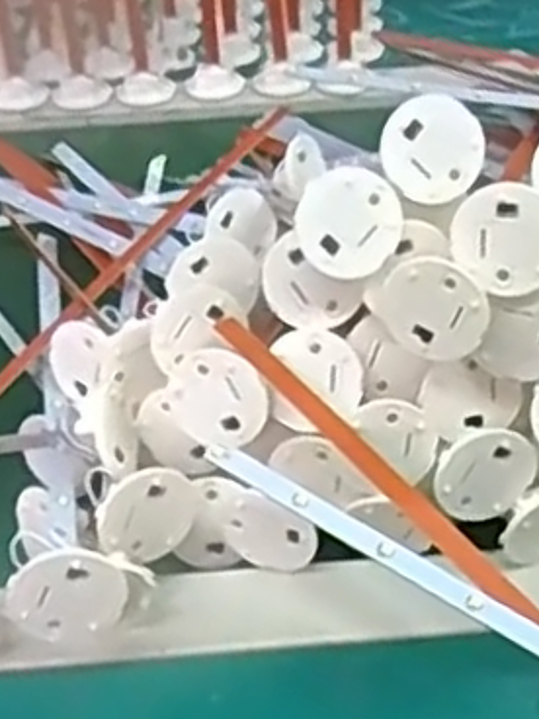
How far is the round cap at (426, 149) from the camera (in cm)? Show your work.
Endpoints: (432, 93), (432, 205)
True span ≈ 4.1 cm
Span in pixels = 205 - 93 = 112 px
Focal length ≈ 1180 px
Depth = focal length × true span / span in pixels = 1180 × 4.1 / 112 = 43.2 cm
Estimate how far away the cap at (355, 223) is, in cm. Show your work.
Endpoints: (346, 166), (346, 280)
True span ≈ 4.1 cm
Span in pixels = 280 - 166 = 114 px
Depth = focal length × true span / span in pixels = 1180 × 4.1 / 114 = 42.4 cm
